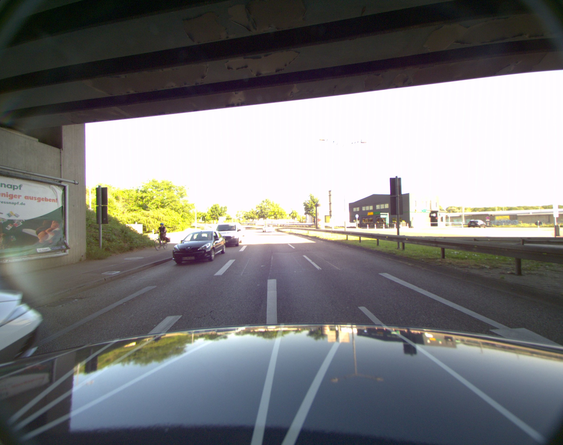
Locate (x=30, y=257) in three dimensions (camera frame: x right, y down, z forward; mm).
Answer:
(-8240, 1082, 6469)

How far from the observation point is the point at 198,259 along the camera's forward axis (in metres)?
8.38

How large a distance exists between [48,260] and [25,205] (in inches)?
76.3

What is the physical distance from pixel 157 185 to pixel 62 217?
172 ft

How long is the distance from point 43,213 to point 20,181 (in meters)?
1.15

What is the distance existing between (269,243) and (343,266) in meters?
10.6

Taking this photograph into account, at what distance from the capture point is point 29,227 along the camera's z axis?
650cm

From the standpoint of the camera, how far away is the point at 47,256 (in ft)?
22.8

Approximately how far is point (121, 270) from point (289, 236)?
19.4 m

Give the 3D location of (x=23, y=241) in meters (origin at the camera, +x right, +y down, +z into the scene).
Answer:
(-8.35, 0.53, 6.37)

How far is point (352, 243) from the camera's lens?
13177 millimetres

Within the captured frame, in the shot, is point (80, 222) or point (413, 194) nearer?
point (80, 222)

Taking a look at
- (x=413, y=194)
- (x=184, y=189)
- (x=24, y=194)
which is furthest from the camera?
(x=184, y=189)

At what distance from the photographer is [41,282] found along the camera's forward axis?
5.80 metres

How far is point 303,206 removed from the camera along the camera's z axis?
186ft

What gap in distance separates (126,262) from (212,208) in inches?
1930

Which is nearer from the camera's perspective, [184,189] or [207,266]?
[207,266]

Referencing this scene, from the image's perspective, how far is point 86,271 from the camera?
721 cm

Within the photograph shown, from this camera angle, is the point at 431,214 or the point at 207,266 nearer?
the point at 207,266

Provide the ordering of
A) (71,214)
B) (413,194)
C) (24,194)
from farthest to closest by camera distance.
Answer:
(413,194) → (71,214) → (24,194)

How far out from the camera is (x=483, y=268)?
18.9ft

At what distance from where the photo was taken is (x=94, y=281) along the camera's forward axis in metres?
6.04

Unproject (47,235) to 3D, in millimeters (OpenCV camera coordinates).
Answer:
(-8330, 372, 6995)
